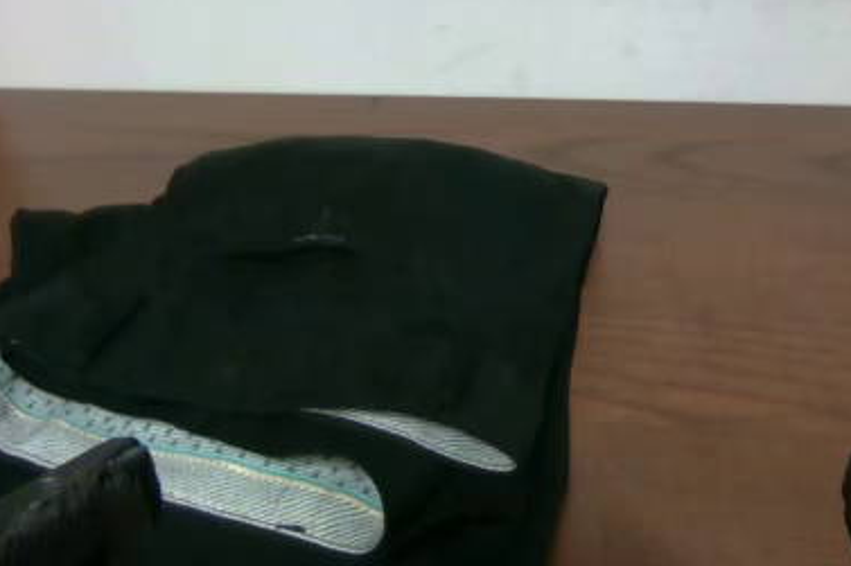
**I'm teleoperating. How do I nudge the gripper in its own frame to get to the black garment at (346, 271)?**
left 72mm, down 98mm, forward 218mm

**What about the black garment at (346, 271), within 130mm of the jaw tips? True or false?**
false

